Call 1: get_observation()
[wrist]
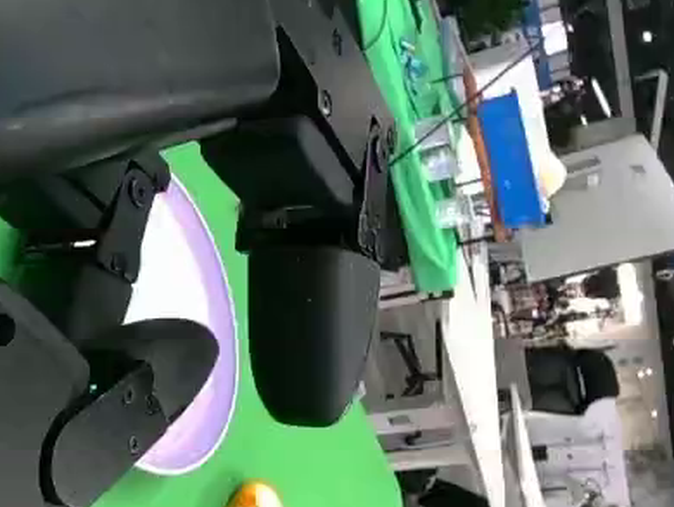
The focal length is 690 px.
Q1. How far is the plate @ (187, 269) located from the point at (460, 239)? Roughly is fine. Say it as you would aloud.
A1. Eighty-eight centimetres.

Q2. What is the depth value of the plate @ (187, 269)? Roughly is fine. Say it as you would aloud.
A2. Forty-six centimetres.

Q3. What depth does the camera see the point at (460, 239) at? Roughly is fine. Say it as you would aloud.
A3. One hundred twenty-eight centimetres.

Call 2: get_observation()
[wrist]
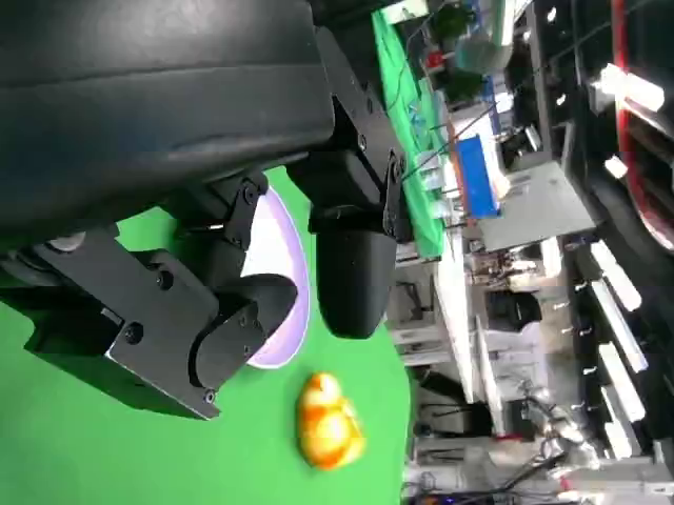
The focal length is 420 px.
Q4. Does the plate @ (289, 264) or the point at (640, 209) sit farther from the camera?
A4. The point at (640, 209).

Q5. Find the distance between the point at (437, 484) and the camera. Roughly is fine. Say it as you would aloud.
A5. Two hundred forty-seven centimetres.

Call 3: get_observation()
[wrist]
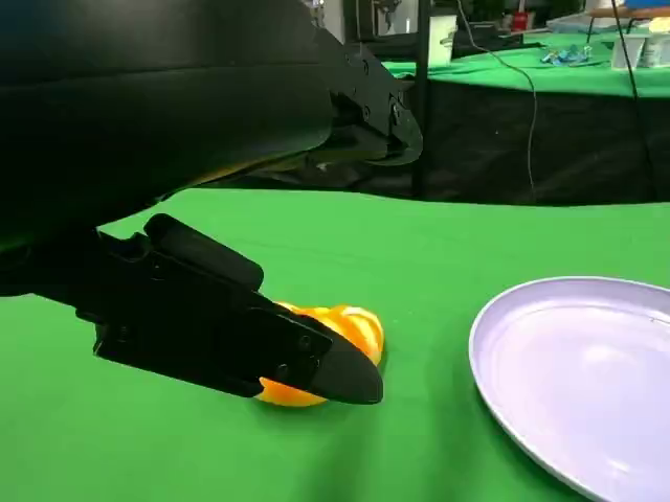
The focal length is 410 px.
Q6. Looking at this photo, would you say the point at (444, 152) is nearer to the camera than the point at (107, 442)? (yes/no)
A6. No.

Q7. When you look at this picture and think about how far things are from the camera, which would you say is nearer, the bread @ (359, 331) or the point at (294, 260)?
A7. The bread @ (359, 331).

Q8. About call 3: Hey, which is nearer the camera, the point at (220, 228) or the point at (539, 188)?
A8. The point at (220, 228).

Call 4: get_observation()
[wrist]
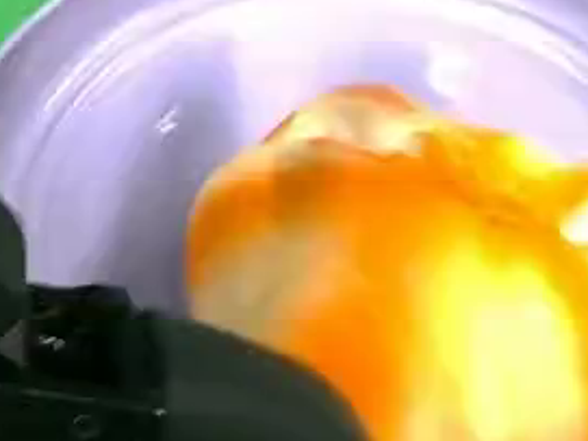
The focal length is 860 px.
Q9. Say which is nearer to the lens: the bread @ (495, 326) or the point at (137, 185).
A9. The bread @ (495, 326).

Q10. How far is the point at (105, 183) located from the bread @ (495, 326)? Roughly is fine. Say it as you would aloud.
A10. Twelve centimetres.

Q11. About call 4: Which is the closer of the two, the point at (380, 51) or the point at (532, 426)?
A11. The point at (532, 426).

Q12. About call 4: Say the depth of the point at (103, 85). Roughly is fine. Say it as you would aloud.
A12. Twenty-three centimetres.

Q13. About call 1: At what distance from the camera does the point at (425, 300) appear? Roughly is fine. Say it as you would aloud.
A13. One hundred twenty-six centimetres.

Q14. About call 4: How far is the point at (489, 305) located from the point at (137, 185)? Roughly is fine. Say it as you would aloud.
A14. Eleven centimetres.

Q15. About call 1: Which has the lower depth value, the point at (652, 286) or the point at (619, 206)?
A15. The point at (619, 206).

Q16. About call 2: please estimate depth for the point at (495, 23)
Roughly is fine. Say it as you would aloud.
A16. One hundred thirty-three centimetres.

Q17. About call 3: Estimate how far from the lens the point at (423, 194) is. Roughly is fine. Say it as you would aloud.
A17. Ninety-eight centimetres.

